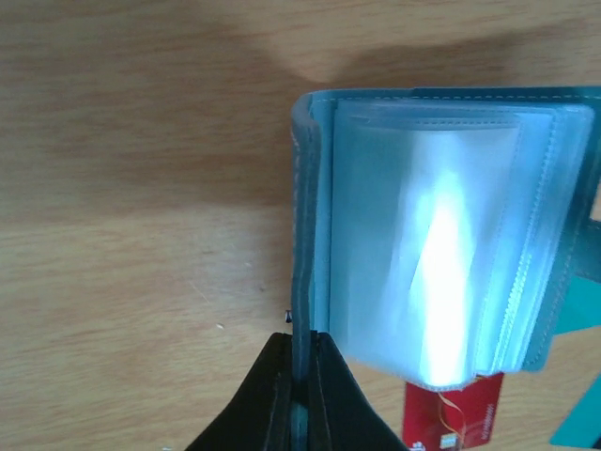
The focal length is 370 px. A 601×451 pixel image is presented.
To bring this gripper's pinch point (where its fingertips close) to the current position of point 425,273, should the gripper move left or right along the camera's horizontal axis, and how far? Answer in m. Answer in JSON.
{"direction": "right", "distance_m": 0.039}

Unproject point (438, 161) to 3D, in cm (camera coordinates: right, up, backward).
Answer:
(3.9, 1.7, -10.3)

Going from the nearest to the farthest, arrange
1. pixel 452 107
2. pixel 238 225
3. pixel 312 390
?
pixel 312 390
pixel 452 107
pixel 238 225

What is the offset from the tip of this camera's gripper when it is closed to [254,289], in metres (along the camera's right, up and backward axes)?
(-0.018, 0.008, -0.047)

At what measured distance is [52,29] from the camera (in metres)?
0.10

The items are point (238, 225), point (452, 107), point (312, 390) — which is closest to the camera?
point (312, 390)

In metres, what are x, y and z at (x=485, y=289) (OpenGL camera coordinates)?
(0.063, -0.023, -0.123)

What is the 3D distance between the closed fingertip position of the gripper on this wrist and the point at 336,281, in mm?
36

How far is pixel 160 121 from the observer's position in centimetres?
11.4

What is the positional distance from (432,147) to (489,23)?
0.05 metres

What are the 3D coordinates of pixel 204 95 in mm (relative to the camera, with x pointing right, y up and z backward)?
(-29, 39, -113)

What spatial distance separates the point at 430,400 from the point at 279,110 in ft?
0.53

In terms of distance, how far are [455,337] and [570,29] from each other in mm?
111

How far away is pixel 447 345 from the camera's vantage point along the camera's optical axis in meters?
0.12

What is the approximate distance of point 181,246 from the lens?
5.16 inches

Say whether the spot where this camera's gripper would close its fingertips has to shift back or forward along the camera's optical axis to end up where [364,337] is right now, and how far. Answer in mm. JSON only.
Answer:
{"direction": "forward", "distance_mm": 34}

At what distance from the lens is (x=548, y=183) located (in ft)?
0.38

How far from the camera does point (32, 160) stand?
0.11 meters

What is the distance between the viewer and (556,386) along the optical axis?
7.80 inches

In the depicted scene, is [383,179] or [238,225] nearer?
[383,179]

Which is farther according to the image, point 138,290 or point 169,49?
point 138,290

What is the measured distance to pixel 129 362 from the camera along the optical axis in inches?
5.77

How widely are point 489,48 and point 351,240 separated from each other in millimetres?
79

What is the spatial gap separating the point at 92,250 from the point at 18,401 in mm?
76

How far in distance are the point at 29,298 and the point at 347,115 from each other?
127 millimetres

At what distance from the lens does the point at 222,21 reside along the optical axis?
0.348 feet
